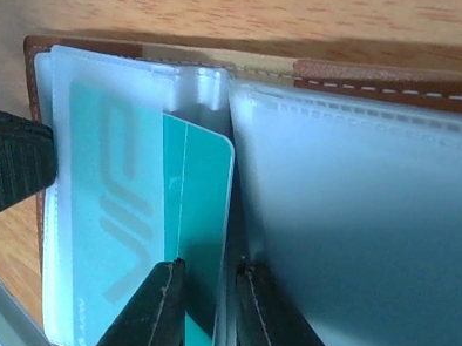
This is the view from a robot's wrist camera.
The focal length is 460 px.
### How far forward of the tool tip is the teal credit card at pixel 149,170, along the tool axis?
1.4 cm

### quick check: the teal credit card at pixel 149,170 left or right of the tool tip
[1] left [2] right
[1]

